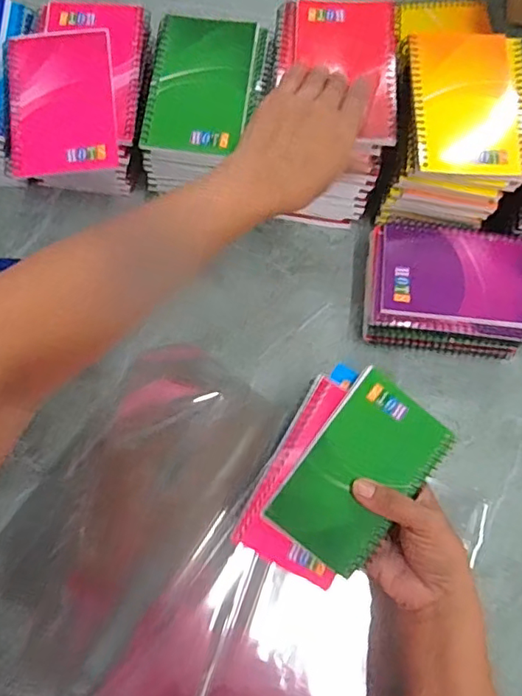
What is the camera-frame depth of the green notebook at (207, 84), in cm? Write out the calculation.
Edges: (209, 18), (190, 152)
Actual span parallel to the image plane ≈ 11.2 cm
Span in the image = sqrt((209 - 190)^2 + (152 - 18)^2) = 135 px
Focal length ≈ 550 px
Distance = focal length * actual span / span in the image = 550 * 11.2 / 135 = 45.6 cm
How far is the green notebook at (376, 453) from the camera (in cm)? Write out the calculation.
Edges: (412, 400), (302, 547)
Actual span parallel to the image plane ≈ 13.0 cm
Span in the image = sqrt((412 - 302)^2 + (547 - 400)^2) = 184 px
Distance = focal length * actual span / span in the image = 550 * 13.0 / 184 = 38.9 cm
